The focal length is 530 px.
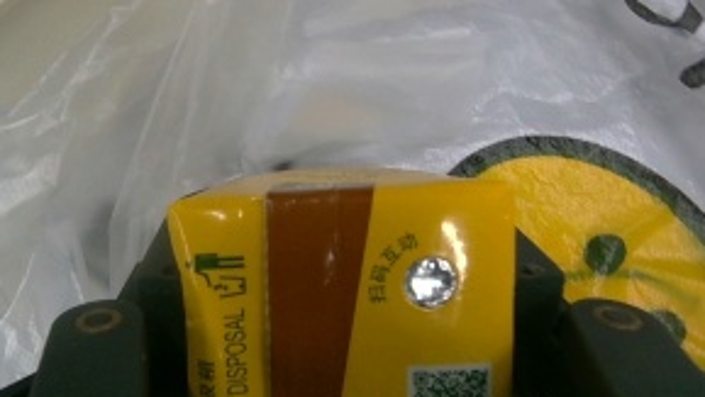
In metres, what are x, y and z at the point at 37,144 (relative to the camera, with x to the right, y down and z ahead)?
(-0.072, -0.012, 0.115)

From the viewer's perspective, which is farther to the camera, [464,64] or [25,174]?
[464,64]

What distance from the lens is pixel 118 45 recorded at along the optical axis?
126mm

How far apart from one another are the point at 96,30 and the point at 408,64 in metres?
0.09

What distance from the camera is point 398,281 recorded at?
7.0 cm

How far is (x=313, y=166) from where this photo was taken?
0.557ft

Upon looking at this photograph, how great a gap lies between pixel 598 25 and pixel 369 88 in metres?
0.07

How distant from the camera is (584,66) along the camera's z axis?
0.542 ft

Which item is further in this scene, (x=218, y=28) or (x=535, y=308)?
(x=218, y=28)

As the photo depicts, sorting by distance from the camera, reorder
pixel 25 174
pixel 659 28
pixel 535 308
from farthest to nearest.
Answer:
pixel 659 28
pixel 25 174
pixel 535 308

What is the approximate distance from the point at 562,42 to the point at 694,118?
0.140 feet

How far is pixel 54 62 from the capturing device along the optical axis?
0.12 meters

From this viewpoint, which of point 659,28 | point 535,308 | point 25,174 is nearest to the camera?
point 535,308

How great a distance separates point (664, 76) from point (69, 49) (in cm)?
16.2

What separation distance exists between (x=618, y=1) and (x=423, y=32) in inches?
2.18

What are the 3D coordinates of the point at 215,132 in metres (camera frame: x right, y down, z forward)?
(-0.045, -0.021, 0.169)

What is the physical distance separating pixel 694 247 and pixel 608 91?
5.2 cm

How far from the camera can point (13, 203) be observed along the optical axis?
10.7 cm

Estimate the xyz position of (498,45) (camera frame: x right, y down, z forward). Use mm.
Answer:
(43, -46, 166)

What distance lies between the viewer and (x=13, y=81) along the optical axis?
119 millimetres

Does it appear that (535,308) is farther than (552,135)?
No

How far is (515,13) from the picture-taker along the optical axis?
16.5cm

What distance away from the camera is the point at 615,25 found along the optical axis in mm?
163
